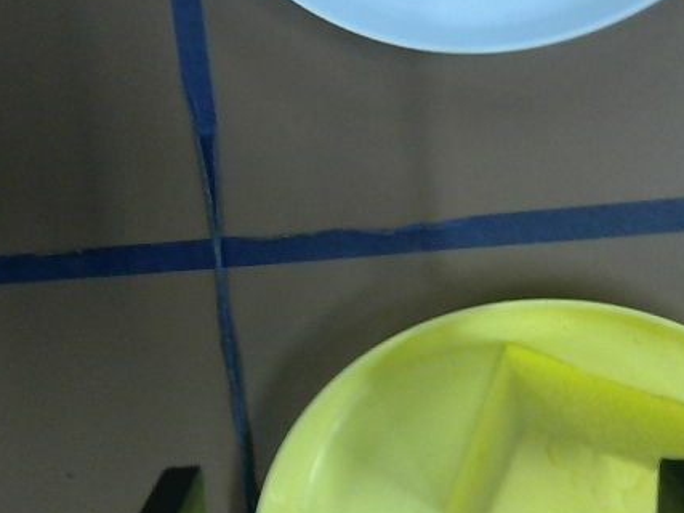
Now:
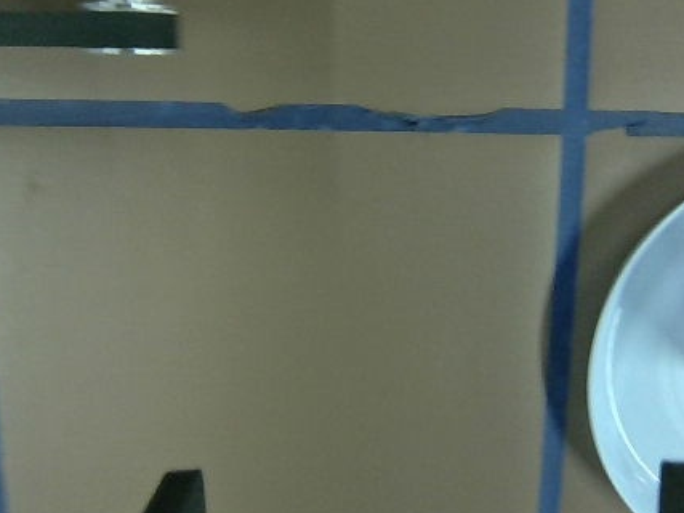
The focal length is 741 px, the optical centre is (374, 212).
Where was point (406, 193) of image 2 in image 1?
out of view
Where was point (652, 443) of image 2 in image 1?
out of view
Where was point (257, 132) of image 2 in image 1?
out of view
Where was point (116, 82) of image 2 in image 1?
out of view
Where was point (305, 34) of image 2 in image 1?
out of view
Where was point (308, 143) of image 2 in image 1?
out of view
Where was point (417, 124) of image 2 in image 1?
out of view
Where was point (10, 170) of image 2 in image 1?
out of view
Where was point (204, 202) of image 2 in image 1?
out of view
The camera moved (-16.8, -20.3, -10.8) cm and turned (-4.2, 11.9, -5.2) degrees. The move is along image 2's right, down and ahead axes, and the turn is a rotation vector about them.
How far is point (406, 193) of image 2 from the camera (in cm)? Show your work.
Same point in image 1: out of view, so can't triangulate
Depth by eye ~ 30.4 cm
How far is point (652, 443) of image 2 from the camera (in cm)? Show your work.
Same point in image 1: out of view, so can't triangulate
Depth by eye ~ 32.4 cm
